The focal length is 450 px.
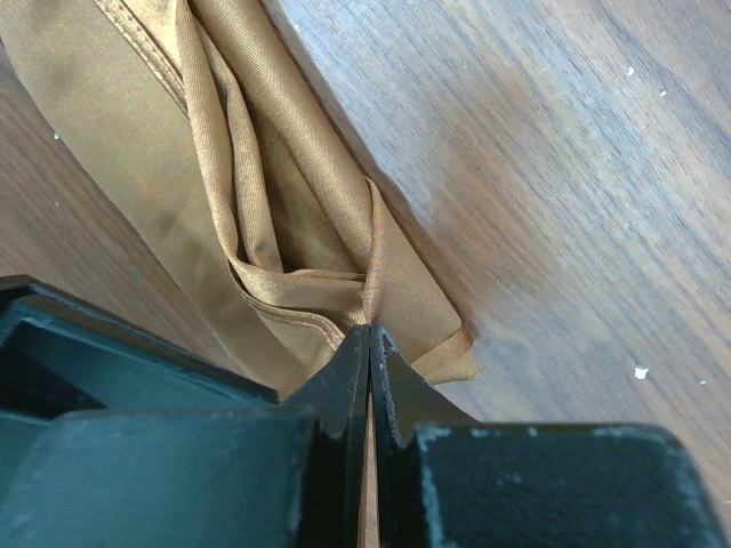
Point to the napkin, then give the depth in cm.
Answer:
(264,194), 15.8 cm

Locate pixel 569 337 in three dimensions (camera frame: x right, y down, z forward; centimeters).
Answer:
(7.3, 2.1, 16.8)

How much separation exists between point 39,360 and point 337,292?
0.086 metres

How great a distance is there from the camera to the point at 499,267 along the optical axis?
0.165 metres

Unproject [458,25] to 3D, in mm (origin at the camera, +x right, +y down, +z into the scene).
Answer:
(27, -81, 141)

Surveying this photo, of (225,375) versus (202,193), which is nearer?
(225,375)

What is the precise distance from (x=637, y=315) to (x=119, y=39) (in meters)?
0.211

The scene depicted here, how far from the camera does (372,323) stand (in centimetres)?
15.5

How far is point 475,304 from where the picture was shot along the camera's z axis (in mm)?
172

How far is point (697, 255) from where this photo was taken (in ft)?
0.487

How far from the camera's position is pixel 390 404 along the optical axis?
0.268ft

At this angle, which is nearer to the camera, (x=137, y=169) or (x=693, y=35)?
(x=693, y=35)

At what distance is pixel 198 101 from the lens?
0.148m

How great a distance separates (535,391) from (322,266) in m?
0.098

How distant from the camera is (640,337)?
0.162m

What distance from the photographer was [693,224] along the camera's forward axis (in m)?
0.146

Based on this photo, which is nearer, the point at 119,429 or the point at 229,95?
the point at 119,429

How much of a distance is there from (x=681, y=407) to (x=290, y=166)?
6.72 inches
